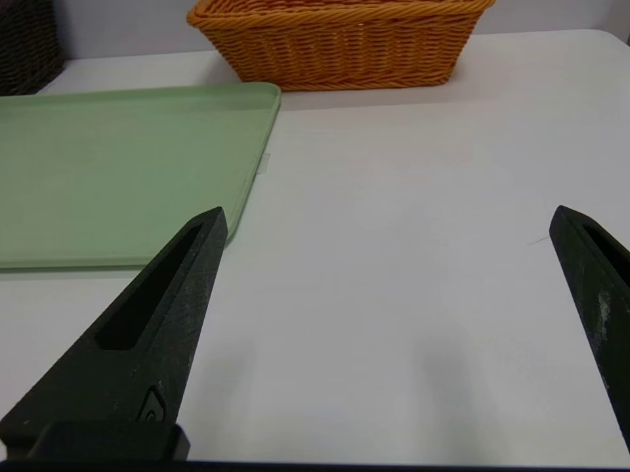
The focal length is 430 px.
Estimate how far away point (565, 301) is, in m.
0.23
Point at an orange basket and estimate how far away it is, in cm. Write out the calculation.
Position in the image: (304, 44)
Endpoints: (214, 45), (464, 45)
Apparent size = 464 - 214 = 250 px
True size ≈ 24.5 cm
Distance from the camera = focal length * true size / apparent size = 430 * 24.5 / 250 = 42.1 cm
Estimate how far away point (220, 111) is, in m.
0.43
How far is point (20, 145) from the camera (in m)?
0.40
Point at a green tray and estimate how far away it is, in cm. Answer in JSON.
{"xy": [71, 176], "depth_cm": 35.8}
